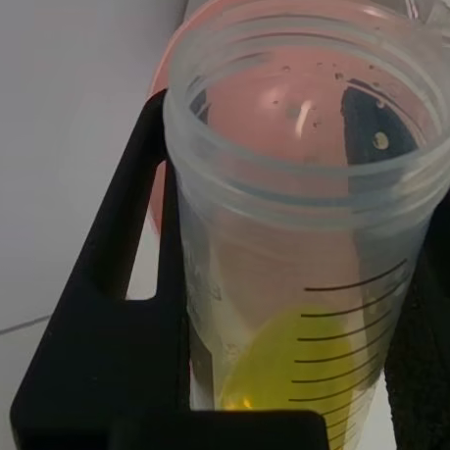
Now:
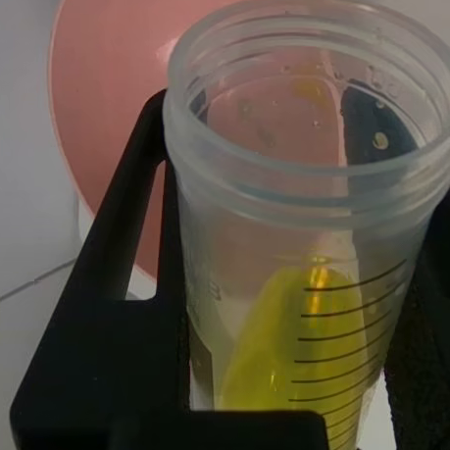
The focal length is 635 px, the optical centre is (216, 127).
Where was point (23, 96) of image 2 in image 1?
[102, 116]
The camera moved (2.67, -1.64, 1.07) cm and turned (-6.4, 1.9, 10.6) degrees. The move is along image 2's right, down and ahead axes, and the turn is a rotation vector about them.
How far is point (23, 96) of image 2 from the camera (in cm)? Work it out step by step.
Match in image 1: (102, 116)
Lens distortion: small
With the camera's turn undone = (102, 116) rotated by (6.4, -1.9, -10.6) degrees = (73, 68)
Disparity in x = 73 − 23 = 50 px
Pixels from centre = 73 − 216 = -143 px
Depth = (focal length × move right − pixels from centre × move ahead) ÷ disparity = (635 × 2.67 − (-143) × 1.07) ÷ 50 = (1695.45 − (-153.01)) ÷ 50 = 1848.46 ÷ 50 = 37.0 cm
